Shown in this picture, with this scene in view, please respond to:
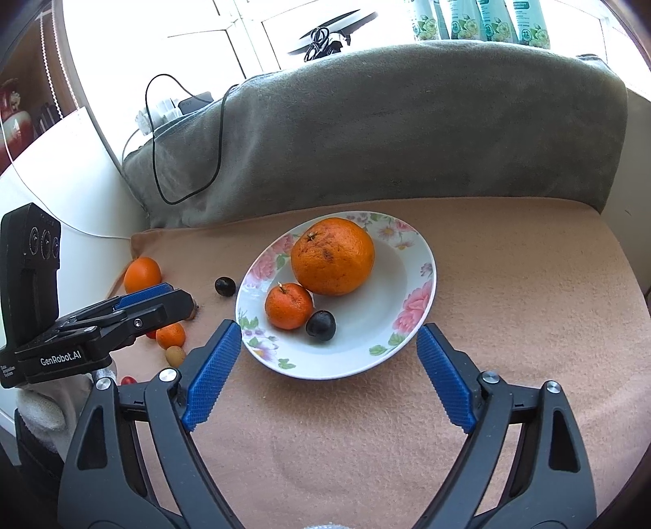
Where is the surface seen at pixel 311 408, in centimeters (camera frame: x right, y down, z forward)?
(-1.1, 11.3, 16.2)

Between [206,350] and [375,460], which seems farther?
[375,460]

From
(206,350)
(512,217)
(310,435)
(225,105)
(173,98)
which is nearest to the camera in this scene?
(206,350)

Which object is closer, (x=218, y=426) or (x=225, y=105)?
(x=218, y=426)

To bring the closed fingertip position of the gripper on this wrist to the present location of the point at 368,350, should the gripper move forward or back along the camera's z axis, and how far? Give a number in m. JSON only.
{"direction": "forward", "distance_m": 0.034}

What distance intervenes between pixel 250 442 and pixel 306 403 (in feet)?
0.188

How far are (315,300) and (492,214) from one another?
211 mm

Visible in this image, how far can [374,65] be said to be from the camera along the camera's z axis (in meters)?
0.176

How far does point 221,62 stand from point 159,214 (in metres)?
0.709

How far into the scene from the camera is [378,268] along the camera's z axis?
229 millimetres

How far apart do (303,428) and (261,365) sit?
7.1 cm

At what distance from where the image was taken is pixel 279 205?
1.064ft

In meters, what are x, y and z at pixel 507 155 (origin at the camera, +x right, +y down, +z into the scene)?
(0.188, -0.106, 0.196)

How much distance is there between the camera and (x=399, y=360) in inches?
6.65

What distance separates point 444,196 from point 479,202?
0.043 meters

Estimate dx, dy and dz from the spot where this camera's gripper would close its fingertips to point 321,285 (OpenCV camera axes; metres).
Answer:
(-0.006, -0.014, 0.071)

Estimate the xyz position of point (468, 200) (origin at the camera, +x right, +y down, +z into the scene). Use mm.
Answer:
(163, -66, 252)

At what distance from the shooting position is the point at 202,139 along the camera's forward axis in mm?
278

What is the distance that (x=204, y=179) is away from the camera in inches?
12.88

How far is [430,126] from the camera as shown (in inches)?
8.07

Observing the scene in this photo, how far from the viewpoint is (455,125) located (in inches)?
7.69

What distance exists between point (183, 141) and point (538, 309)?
44.4 centimetres

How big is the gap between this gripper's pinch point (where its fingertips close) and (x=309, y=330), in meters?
0.069

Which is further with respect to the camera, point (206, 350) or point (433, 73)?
point (433, 73)

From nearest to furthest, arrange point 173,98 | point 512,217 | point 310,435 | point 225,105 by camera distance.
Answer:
point 310,435, point 512,217, point 225,105, point 173,98

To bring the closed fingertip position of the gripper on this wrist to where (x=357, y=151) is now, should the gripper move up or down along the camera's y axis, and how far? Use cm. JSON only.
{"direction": "up", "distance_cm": 14.7}

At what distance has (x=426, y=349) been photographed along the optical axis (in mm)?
99
